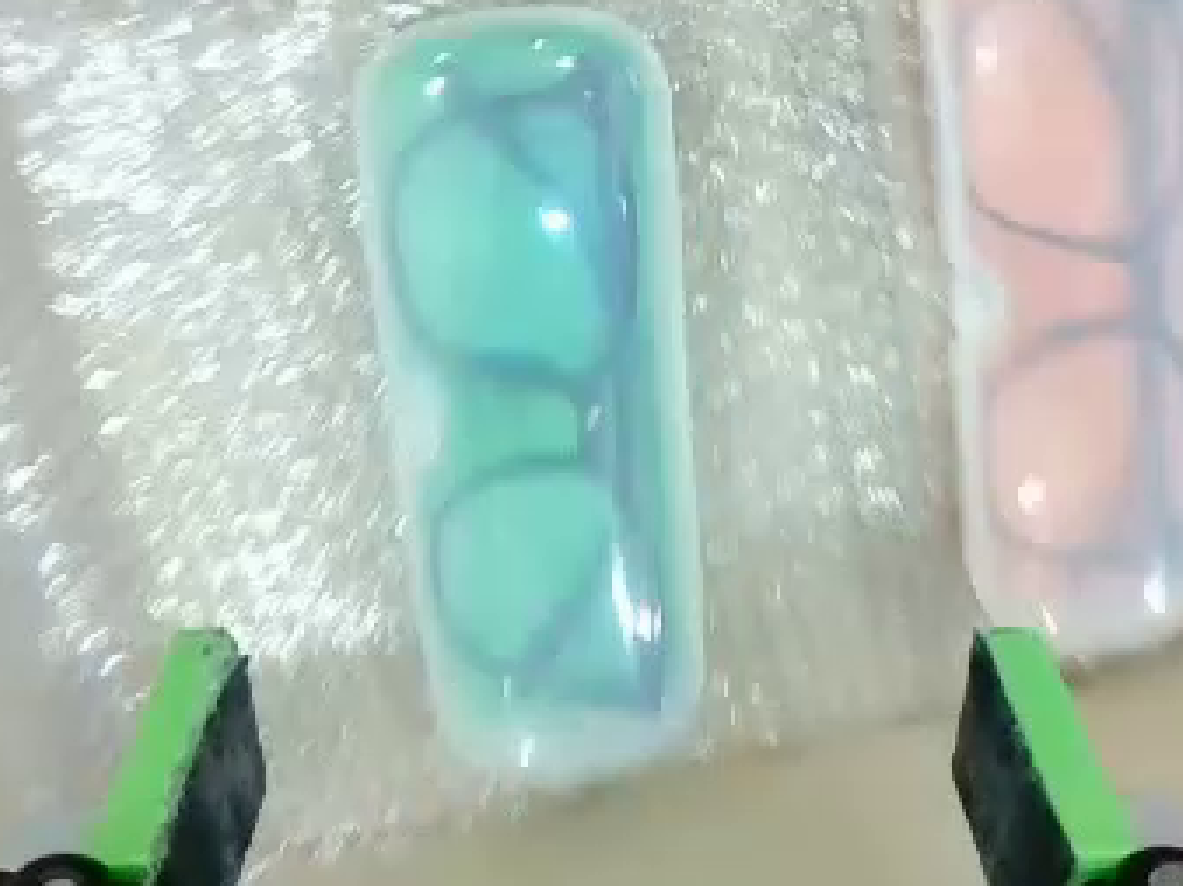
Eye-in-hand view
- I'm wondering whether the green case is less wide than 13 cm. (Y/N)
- Y
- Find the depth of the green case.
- 24.7 cm
